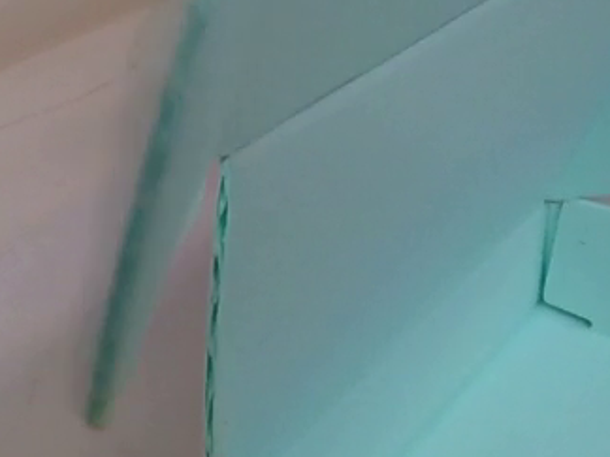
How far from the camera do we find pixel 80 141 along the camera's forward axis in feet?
1.147

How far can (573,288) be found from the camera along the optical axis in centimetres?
23.2

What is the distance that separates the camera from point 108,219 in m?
0.303

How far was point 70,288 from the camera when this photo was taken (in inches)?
10.76

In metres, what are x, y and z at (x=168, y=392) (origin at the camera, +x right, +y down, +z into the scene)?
(-0.044, 0.053, 0.234)

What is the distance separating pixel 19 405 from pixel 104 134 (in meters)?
0.158

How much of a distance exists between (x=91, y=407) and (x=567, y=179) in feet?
0.521

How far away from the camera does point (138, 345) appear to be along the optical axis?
25.0 centimetres

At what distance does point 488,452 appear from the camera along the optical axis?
20.5cm

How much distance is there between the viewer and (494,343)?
0.742 feet

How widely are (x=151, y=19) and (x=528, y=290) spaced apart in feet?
0.983

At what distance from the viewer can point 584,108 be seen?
0.623 feet

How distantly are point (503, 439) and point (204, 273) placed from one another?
0.119 meters

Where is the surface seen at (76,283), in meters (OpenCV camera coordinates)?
(-0.088, 0.021, 0.276)

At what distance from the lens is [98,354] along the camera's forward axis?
0.248m

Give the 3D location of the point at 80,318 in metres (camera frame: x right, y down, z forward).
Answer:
(-0.082, 0.033, 0.261)
